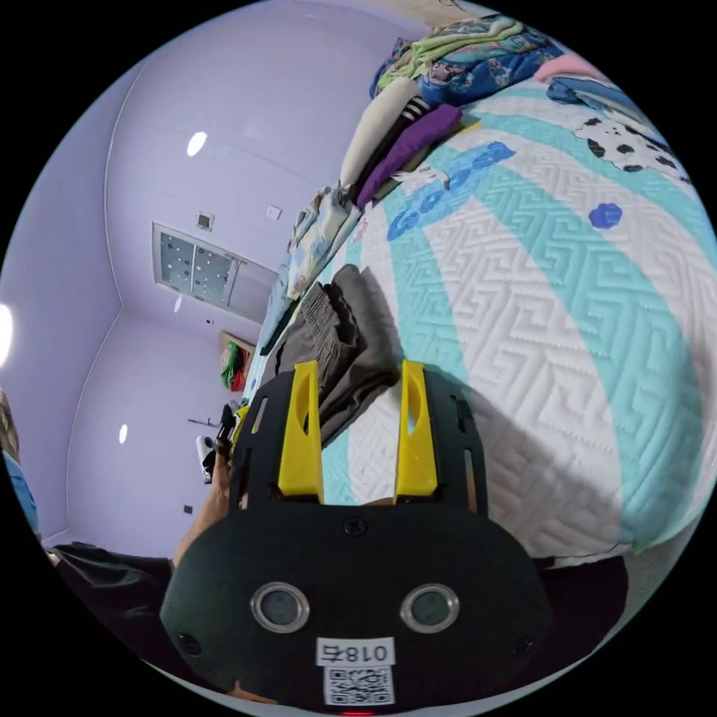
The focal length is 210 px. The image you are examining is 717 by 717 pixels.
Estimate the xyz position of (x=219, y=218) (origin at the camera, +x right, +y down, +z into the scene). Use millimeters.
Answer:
(-1215, -1308, 1384)

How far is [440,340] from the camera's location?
0.184m

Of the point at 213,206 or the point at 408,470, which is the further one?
the point at 213,206

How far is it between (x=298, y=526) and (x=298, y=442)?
0.033 meters

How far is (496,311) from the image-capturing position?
0.142m

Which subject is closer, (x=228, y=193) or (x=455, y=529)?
(x=455, y=529)

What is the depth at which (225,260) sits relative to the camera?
5.813 feet

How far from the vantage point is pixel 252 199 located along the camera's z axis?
1.300 meters

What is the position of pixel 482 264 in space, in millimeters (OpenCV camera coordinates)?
(120, -96, 167)

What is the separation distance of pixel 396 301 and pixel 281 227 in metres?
1.835

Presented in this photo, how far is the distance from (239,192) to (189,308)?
1.742 m

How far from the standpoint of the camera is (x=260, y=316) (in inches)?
97.32

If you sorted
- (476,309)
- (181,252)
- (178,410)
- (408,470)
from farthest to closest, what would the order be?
(178,410) > (181,252) > (476,309) > (408,470)

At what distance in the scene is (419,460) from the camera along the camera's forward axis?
6.8cm

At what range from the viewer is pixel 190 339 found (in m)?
2.547

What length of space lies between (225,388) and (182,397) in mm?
623

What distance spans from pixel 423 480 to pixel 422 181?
0.517m

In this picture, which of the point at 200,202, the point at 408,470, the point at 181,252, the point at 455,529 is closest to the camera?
the point at 455,529

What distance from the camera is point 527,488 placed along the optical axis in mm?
86

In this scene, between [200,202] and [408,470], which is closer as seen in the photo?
[408,470]

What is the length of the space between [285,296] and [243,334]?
2265 mm

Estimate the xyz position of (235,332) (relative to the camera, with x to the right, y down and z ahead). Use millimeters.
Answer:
(-1676, -456, 2650)

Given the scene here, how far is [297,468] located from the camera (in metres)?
0.065
